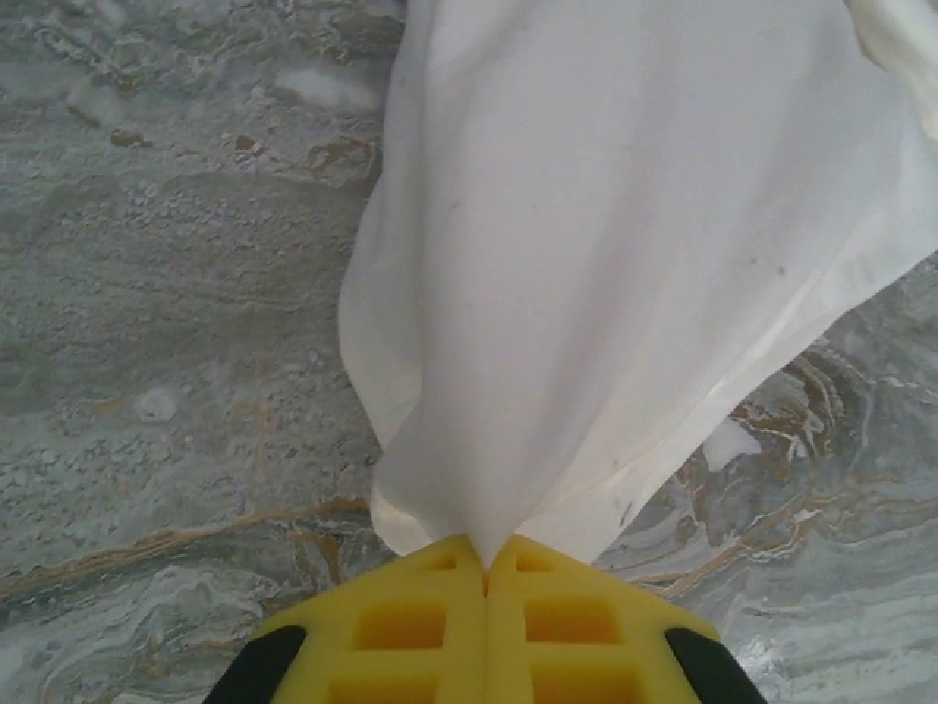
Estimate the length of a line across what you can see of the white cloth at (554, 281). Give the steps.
Physical span: about 18.3 cm
Endpoints: (345, 281), (890, 281)
Span in pixels = 890 - 345 = 545 px
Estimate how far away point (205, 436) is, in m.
0.16
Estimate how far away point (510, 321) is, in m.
0.13
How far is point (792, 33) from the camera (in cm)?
19.9
